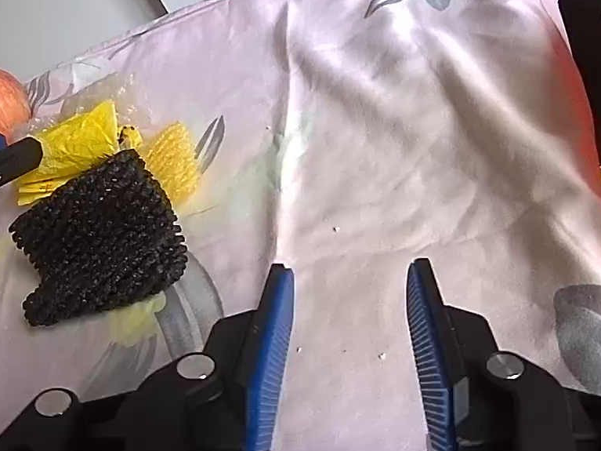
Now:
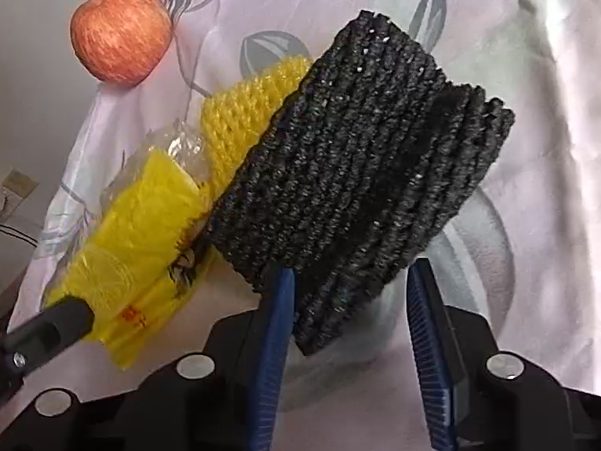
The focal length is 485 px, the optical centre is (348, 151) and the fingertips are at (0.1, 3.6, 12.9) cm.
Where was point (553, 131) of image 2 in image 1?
[267, 244]
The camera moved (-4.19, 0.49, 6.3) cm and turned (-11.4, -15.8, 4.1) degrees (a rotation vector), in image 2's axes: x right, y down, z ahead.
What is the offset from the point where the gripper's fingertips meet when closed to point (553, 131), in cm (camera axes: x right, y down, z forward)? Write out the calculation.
Match in image 1: (267, 244)
Lens distortion: too large to triangulate
Estimated depth ≈ 14.6 cm
Right of the camera ≈ 6.6 cm
Down from the camera ≈ -0.7 cm
From the fingertips = (right, down, depth) - fingertips = (6.6, -0.7, 14.6) - (0.1, 3.6, 12.9) = (6.5, -4.3, 1.7) cm
If I closed now, would that point be between the fingertips? no
